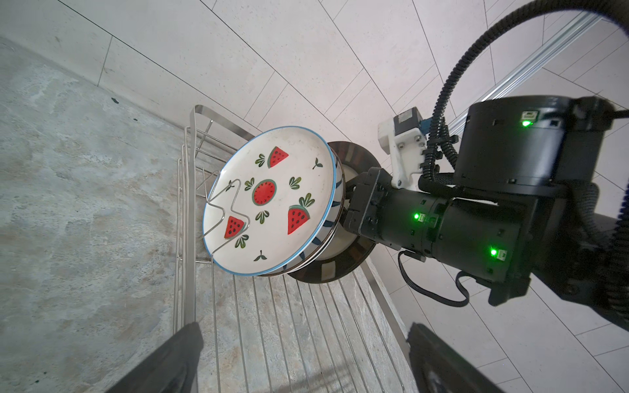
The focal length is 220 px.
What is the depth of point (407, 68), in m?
0.539
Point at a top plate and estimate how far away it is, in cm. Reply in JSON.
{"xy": [278, 176], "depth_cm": 30.9}
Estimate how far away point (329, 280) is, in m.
0.310
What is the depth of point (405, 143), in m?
0.241
